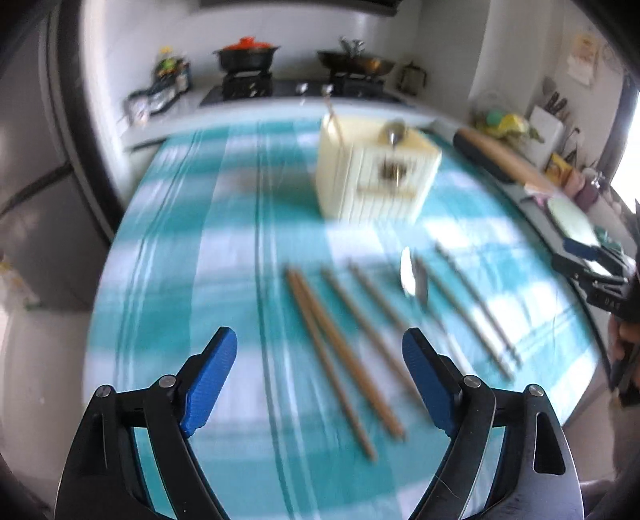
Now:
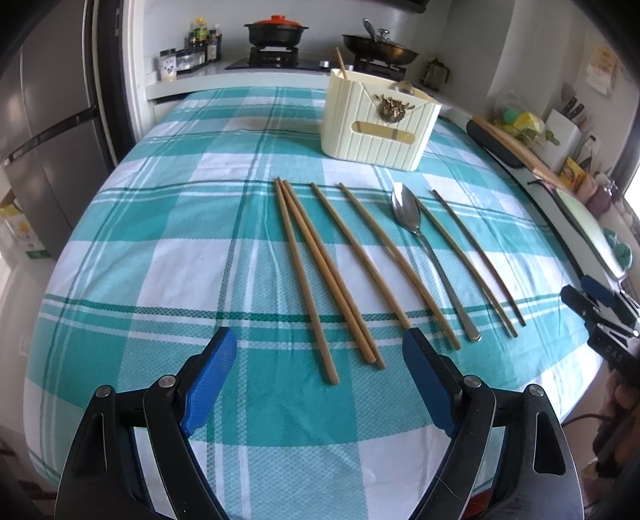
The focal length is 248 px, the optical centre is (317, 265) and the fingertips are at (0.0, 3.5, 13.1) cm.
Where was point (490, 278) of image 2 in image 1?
[491, 329]
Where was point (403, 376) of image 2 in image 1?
[424, 442]
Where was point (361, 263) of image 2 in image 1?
[381, 350]
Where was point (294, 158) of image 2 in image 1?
[297, 230]
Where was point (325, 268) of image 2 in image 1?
[349, 360]
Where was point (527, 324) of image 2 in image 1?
[524, 363]
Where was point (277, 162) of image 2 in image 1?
[280, 239]
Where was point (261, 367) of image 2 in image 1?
[317, 458]
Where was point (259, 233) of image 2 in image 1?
[286, 340]
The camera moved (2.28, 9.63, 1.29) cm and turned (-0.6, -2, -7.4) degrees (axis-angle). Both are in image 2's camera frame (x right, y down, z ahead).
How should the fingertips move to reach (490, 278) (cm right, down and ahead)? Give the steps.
Match in image 1: (491, 329)
Lens distortion: too large to triangulate
Depth by eye ≈ 23.8 cm
Right of the camera ≈ 20.2 cm
Down from the camera ≈ 1.6 cm
From the fingertips = (right, down, depth) - fingertips = (20.2, 1.6, 23.8) - (0.0, 3.5, 13.1) = (20.2, -1.9, 10.7) cm
Between the fingers? no
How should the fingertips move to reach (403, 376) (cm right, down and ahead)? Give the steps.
Match in image 1: (424, 442)
Lens distortion: too large to triangulate
Depth by eye ≈ 16.2 cm
Right of the camera ≈ 6.3 cm
Down from the camera ≈ 8.2 cm
From the fingertips = (right, down, depth) - fingertips = (6.3, 8.2, 16.2) - (0.0, 3.5, 13.1) = (6.3, 4.7, 3.1) cm
Between the fingers? no
